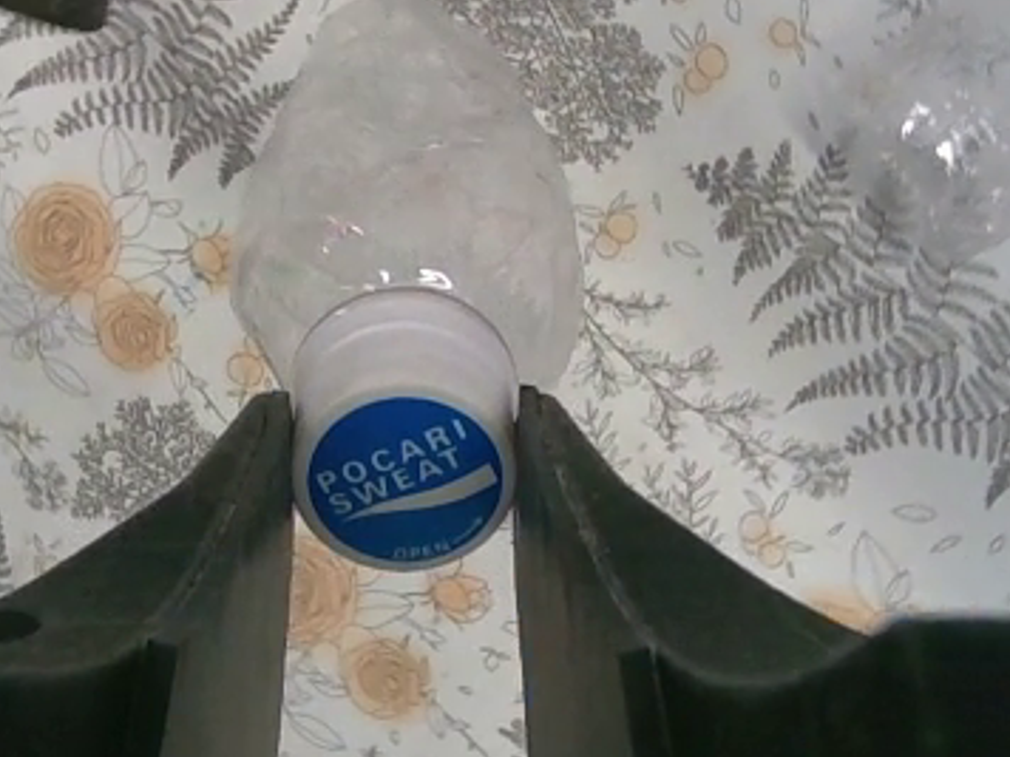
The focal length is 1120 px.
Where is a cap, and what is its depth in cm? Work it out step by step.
Pixel: (404, 381)
Edges: (296, 429), (512, 429)
Apparent size = 512 - 296 = 216 px
Actual size ≈ 2.6 cm
Distance = focal length · actual size / apparent size = 1120 · 2.6 / 216 = 13.5 cm
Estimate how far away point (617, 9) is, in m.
0.361
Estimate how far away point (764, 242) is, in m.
0.355
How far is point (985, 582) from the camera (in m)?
0.346
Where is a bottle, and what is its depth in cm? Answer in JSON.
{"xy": [409, 267], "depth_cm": 16.2}
